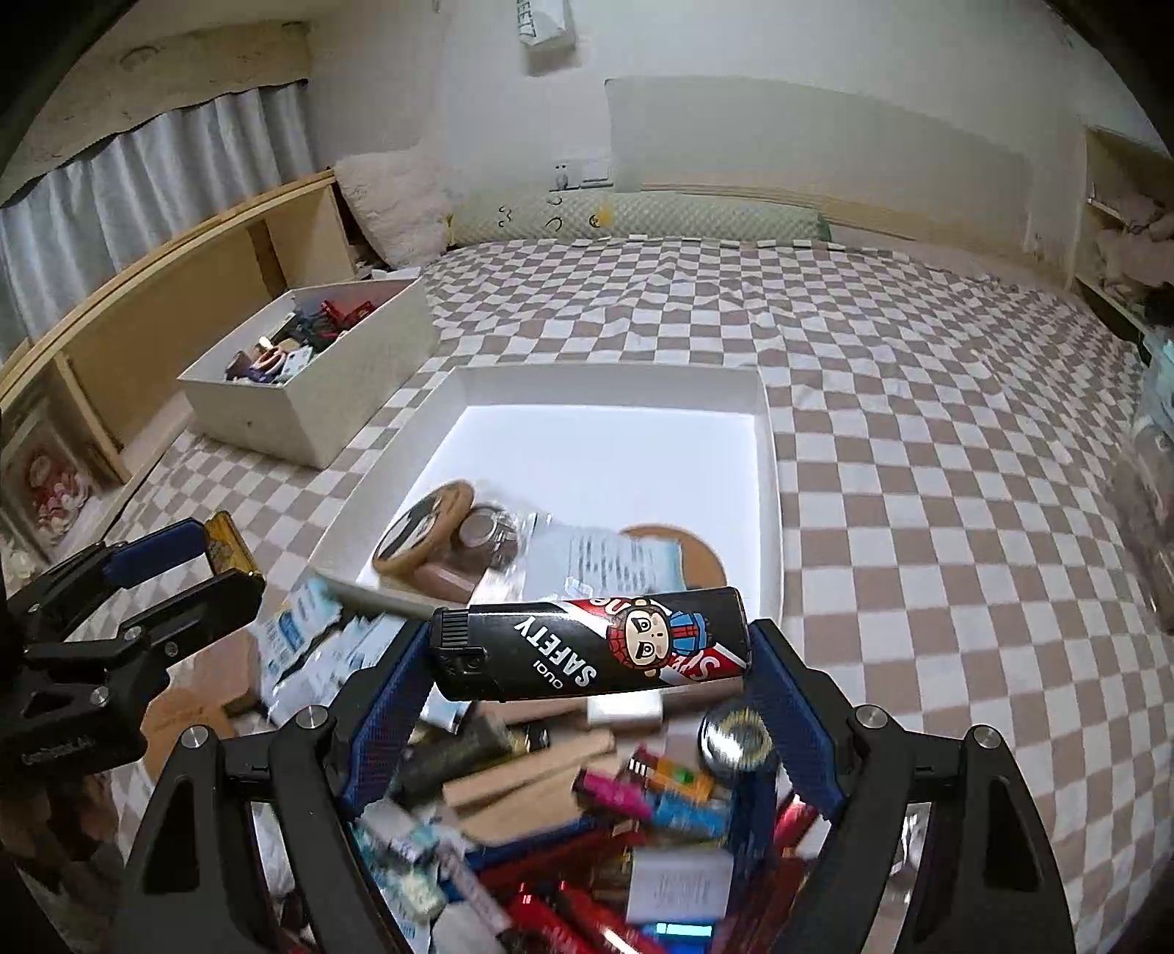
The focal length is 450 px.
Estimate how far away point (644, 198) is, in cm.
86.0
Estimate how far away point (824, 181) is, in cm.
77.4
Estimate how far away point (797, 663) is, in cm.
8.9
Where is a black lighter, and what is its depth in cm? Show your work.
Position in the image: (591, 654)
Endpoints: (586, 600), (593, 696)
Apparent span = √((593 − 586)² + (696 − 600)²) = 96 px
Real span ≈ 2.4 cm
Distance = focal length × real span ÷ apparent span = 450 × 2.4 ÷ 96 = 11.2 cm
